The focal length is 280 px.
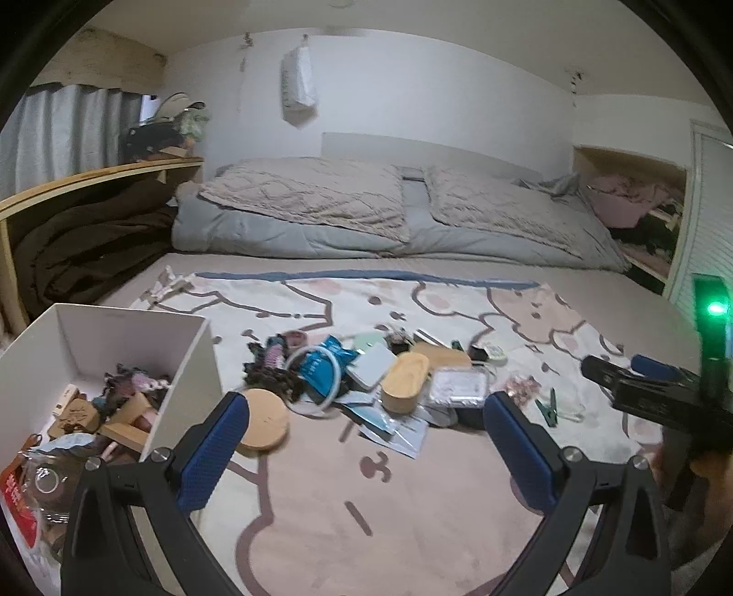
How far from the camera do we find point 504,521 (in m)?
0.179

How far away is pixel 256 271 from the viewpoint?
684 millimetres

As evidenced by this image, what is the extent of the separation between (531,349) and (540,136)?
4.458 ft

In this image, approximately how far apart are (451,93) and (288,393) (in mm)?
1372

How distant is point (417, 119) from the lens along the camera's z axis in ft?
3.342

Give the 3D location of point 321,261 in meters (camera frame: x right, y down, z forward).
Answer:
(-0.121, -0.154, 0.790)

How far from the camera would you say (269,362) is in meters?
0.328

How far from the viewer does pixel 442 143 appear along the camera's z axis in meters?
1.085

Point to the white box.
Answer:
(181, 366)

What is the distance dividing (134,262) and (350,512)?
74.0 centimetres

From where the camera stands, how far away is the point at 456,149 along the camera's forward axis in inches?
43.31

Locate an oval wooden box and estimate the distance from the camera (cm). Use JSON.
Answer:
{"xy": [405, 380], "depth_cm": 30.5}

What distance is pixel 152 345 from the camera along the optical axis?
0.801 feet

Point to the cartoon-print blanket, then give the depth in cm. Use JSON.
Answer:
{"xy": [412, 514], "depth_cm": 19.6}

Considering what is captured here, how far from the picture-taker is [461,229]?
883 millimetres

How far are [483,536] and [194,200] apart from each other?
97.3cm

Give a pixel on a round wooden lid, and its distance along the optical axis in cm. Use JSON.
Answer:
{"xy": [263, 421], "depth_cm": 26.1}

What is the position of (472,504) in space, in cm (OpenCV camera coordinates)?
(9.9, 17.3, 20.0)

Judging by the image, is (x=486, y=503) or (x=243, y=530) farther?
(x=486, y=503)

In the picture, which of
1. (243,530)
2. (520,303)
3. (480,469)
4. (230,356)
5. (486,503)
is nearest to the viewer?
(243,530)

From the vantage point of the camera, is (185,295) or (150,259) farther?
(150,259)
